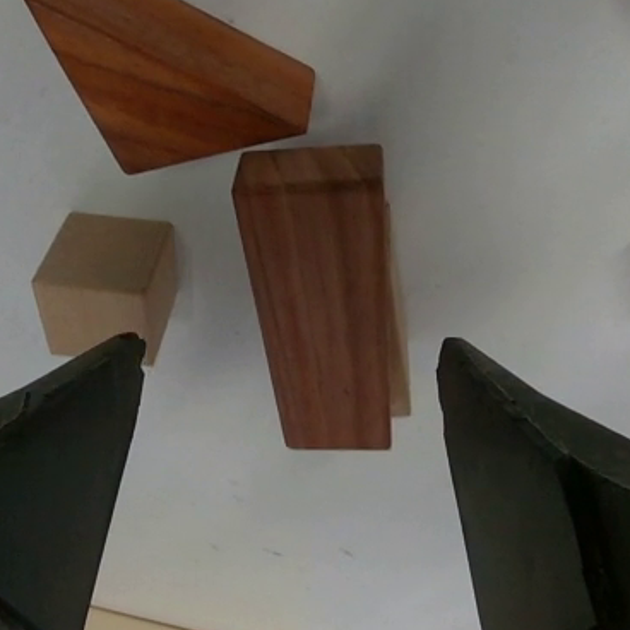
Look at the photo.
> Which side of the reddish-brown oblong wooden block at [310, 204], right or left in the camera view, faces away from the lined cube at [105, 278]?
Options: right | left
right
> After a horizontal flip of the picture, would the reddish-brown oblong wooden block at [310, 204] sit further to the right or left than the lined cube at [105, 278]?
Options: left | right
left
